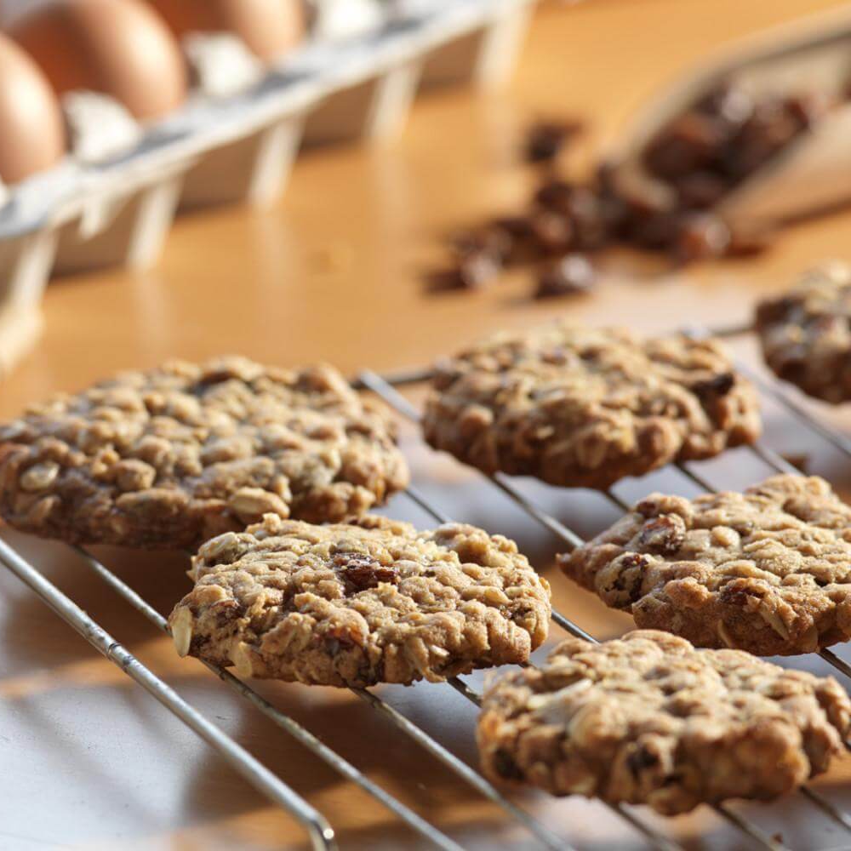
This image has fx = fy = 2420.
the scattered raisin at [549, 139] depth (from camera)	63.9 centimetres.
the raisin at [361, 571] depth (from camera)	38.6 centimetres.
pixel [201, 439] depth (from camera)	43.2 centimetres.
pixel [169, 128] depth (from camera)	55.1 centimetres.
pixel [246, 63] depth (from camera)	57.6 centimetres.
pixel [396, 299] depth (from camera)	56.0 centimetres.
